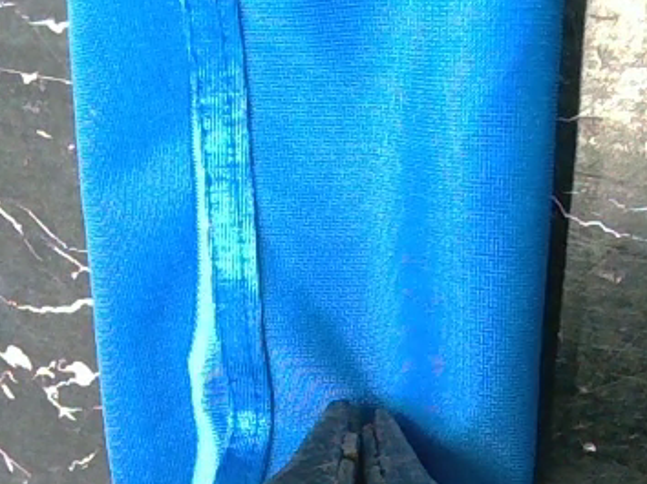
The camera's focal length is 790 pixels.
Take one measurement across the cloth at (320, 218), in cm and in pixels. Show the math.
Actual size ~ 8.3 cm
Endpoints: (86, 218), (547, 218)
Apparent size = 547 - 86 = 461 px
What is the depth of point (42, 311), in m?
0.191
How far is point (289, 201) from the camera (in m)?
0.138
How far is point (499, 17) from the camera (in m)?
0.116
